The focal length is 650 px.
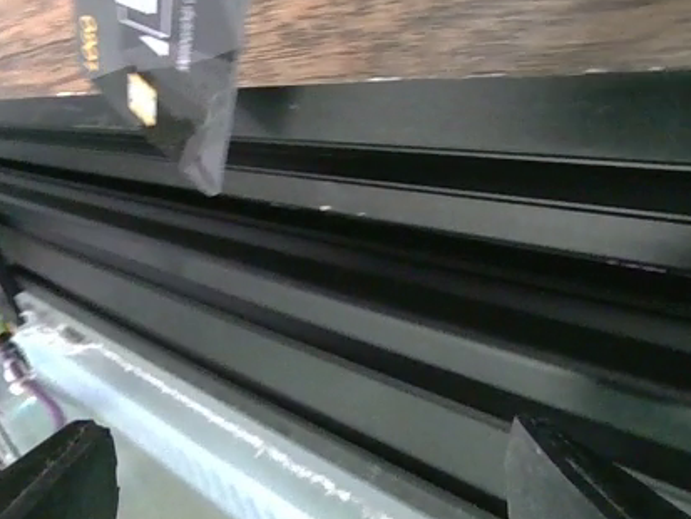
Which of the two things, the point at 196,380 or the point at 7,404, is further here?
the point at 7,404

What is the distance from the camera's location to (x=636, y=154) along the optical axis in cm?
8.7

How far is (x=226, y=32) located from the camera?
11.6 cm

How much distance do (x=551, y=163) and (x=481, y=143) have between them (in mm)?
11

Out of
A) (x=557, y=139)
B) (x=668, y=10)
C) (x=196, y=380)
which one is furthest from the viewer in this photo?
(x=196, y=380)

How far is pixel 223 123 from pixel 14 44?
9.5 centimetres

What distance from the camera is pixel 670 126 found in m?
0.082

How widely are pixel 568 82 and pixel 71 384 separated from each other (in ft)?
1.054

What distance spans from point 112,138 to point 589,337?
16.5 cm

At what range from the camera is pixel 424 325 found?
0.391 ft

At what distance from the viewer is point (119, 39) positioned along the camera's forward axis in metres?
0.140

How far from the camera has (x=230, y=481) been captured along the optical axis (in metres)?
0.237

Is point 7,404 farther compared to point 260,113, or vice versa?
point 7,404

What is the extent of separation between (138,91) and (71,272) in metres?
0.126

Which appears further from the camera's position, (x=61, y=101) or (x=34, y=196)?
(x=34, y=196)

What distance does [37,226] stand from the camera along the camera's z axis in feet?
0.839

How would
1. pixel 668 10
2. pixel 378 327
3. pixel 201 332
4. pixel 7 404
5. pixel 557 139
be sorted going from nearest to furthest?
1. pixel 668 10
2. pixel 557 139
3. pixel 378 327
4. pixel 201 332
5. pixel 7 404

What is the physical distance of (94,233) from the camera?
211mm

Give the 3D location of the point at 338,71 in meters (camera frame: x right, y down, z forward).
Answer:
(-0.001, -0.030, 0.103)

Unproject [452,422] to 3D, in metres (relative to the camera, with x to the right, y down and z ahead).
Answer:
(0.020, 0.031, 0.127)

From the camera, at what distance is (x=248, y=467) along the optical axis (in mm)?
217

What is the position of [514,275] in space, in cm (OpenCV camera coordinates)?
(2.9, 0.3, 11.7)

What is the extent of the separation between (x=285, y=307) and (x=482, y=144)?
0.065 metres
